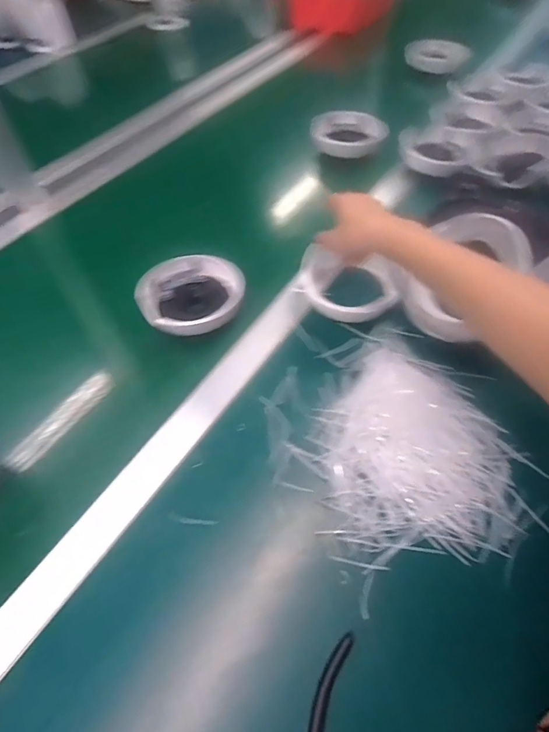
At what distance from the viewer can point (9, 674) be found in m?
0.319

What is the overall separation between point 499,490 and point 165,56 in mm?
1394

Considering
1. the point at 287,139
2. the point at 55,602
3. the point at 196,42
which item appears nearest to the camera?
the point at 55,602

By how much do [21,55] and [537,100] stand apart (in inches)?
48.11

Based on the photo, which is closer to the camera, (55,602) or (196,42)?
(55,602)

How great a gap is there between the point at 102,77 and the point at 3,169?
757mm

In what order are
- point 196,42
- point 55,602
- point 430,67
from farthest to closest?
point 196,42
point 430,67
point 55,602

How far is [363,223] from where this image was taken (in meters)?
0.410

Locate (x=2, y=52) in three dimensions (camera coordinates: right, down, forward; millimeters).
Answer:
(-697, -803, 1067)

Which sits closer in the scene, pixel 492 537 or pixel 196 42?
pixel 492 537

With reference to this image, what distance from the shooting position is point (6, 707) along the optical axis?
0.312m

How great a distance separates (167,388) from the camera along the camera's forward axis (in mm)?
1113

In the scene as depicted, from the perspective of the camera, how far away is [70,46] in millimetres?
1068

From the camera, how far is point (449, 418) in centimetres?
43.3

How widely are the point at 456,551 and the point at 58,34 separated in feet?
4.547

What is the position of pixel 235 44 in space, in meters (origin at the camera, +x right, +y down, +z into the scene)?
(-0.119, -0.987, 1.277)

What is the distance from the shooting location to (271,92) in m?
0.995

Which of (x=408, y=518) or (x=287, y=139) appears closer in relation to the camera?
(x=408, y=518)

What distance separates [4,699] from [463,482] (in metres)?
0.413

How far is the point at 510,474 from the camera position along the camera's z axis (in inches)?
15.71

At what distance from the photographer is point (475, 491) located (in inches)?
15.21

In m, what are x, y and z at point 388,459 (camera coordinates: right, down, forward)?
(0.110, 0.090, 0.401)

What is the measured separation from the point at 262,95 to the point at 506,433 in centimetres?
95.0
